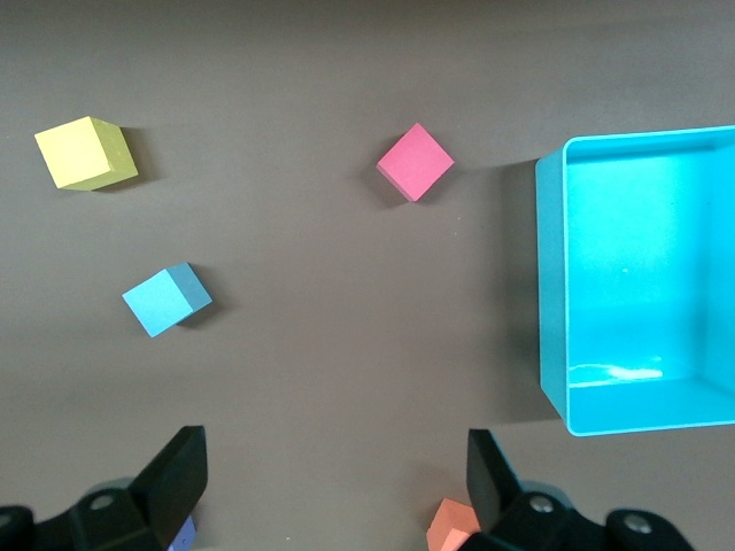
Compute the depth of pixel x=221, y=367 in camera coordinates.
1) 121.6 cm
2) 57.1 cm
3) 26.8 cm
2
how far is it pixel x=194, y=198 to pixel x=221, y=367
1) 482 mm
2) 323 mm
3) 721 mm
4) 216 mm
4
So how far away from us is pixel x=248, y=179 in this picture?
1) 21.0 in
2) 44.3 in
1
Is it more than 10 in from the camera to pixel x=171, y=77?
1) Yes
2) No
1
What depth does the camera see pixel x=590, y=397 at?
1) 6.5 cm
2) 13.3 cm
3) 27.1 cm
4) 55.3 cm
4
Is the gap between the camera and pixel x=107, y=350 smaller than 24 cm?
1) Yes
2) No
2
